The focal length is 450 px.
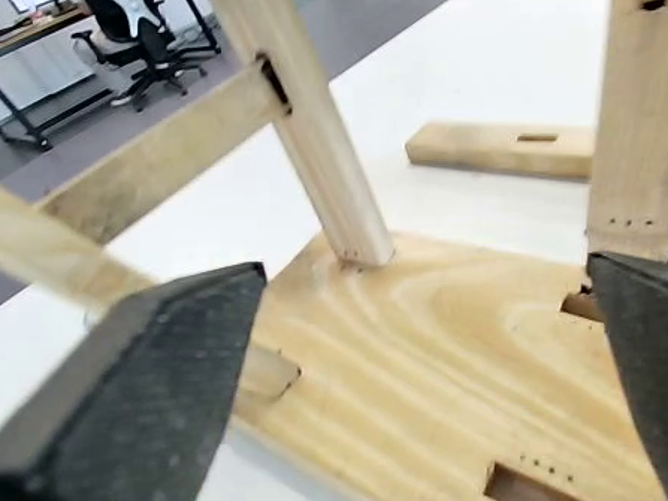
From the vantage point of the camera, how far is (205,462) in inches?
2.90

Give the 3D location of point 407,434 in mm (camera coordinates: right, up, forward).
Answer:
(31, -77, 187)

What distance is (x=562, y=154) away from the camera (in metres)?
0.28

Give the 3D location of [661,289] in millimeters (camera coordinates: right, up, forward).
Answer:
(51, -6, 64)

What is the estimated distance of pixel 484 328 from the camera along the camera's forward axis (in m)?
0.21

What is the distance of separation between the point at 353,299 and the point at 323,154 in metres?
0.08

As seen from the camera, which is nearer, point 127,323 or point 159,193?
point 127,323

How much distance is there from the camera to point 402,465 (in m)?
0.18

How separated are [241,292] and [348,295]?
174 millimetres

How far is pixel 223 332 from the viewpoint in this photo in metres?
0.08

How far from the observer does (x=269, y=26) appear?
203mm

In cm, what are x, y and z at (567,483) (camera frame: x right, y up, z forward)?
(8.1, -8.2, 14.9)

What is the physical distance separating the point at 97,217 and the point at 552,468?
18.6 cm

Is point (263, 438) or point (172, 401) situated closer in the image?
point (172, 401)

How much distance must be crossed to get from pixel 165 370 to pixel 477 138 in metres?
0.31

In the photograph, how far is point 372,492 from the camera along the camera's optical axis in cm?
17.5

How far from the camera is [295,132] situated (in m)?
0.23

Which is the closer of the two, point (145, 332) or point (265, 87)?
point (145, 332)

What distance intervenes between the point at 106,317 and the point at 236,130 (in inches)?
6.01

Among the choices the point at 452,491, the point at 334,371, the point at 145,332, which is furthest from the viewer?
the point at 334,371

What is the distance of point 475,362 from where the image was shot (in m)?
0.20

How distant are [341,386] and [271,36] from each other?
0.534ft

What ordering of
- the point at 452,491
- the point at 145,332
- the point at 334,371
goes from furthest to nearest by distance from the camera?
1. the point at 334,371
2. the point at 452,491
3. the point at 145,332
